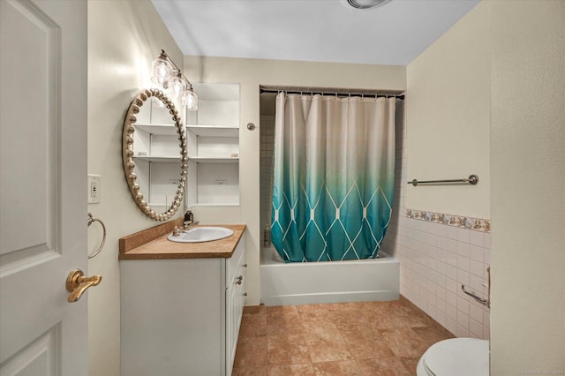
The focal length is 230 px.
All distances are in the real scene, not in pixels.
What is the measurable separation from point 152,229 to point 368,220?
1.93m

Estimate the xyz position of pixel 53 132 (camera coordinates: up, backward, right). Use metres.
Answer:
(0.13, -0.52, -0.52)

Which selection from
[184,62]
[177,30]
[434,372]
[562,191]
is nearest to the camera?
[562,191]

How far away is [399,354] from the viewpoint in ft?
5.11

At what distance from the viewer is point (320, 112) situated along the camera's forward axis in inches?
89.6

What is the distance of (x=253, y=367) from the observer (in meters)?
1.45

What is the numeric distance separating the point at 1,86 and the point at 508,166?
1021 mm

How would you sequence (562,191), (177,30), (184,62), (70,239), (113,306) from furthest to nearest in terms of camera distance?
(184,62)
(177,30)
(113,306)
(70,239)
(562,191)

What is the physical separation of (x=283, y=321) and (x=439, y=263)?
1349mm

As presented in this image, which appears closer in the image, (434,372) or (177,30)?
(434,372)

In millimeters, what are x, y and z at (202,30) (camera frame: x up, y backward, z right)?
(1215, -1762, -616)

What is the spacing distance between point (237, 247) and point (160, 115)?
3.47 ft

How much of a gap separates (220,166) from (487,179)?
2.12 metres

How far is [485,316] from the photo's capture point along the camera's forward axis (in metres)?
1.45

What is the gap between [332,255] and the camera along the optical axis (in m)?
2.31

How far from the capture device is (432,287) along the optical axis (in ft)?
6.23

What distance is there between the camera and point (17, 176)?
1.44 ft

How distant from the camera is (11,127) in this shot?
1.41 ft

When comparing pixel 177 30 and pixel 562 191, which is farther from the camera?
pixel 177 30

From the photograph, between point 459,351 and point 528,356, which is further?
point 459,351

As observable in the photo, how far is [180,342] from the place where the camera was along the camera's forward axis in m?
1.20

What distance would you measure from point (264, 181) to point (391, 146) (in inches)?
58.0

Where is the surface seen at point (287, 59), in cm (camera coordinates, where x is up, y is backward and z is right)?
(122, -217, 5)
